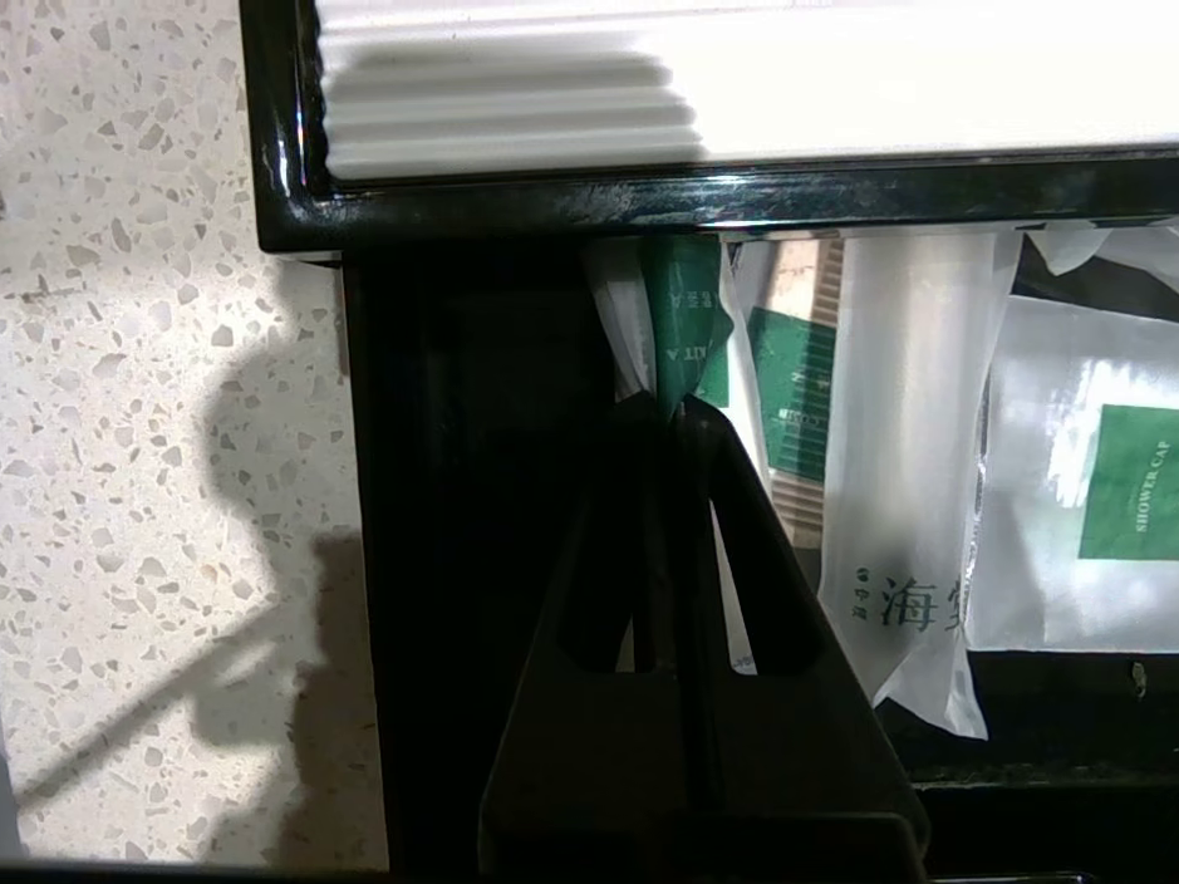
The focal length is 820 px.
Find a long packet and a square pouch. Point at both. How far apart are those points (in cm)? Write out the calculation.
Long packet: at (902, 479), depth ≈ 14.4 cm
Square pouch: at (1173, 490), depth ≈ 15.1 cm
Gap across the image ≈ 5.4 cm
Depth gap = 15.1 - 14.4 = 0.7 cm
Distance = sqrt(gap across the image^2 + depth gap^2) = sqrt(5.4^2 + 0.7^2) = 5.4 cm
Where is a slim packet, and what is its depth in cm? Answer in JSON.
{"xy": [684, 319], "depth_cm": 13.1}
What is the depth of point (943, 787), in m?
0.169
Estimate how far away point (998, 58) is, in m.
0.108
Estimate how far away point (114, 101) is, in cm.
16.8
